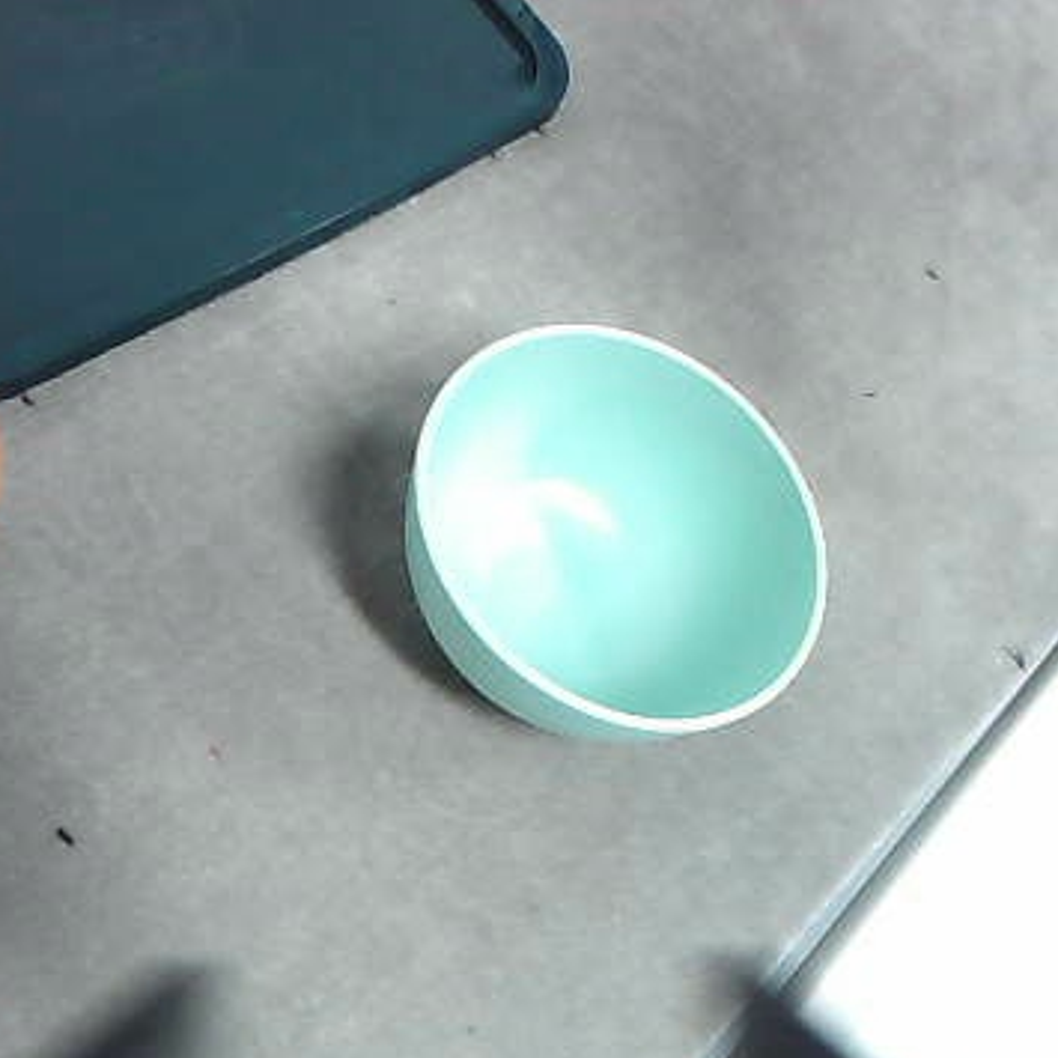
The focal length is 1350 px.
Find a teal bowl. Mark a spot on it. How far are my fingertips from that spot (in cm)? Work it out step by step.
Where the fingertips would meet: at (477, 991), depth ≈ 12.3 cm
Teal bowl: at (612, 531), depth ≈ 41.9 cm
Forward = object depth - fingertip depth = 41.9 - 12.3 = 29.6 cm
Right of the fingertips ≈ 4.4 cm
Down from the fingertips ≈ -7.2 cm
Straight-line distance = √(forward² + right² + down²) = √(29.6² + 4.4² + (-7.2)²) = 30.8 cm
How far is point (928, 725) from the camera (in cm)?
44.0
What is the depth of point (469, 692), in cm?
38.5
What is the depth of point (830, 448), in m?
0.472
